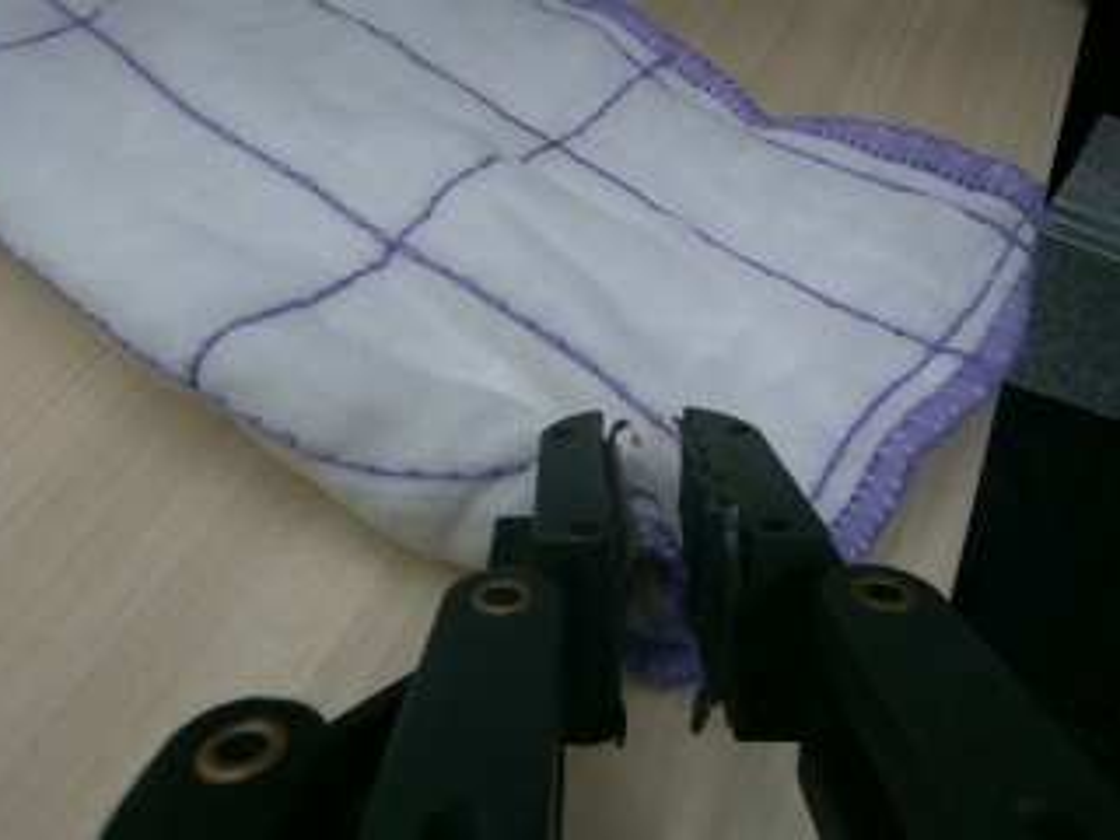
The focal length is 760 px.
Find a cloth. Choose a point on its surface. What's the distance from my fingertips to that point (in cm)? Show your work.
Where the fingertips would meet: at (649, 470), depth ≈ 11.4 cm
Cloth: at (439, 222), depth ≈ 13.5 cm
Forward = object depth - fingertip depth = 13.5 - 11.4 = 2.1 cm
Right of the fingertips ≈ -3.6 cm
Down from the fingertips ≈ -4.3 cm
Total distance = sqrt(forward^2 + right^2 + down^2) = sqrt(2.1^2 + (-3.6)^2 + (-4.3)^2) = 6.0 cm
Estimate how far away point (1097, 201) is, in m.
0.993
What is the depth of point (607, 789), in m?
0.104
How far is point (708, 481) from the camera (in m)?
0.086
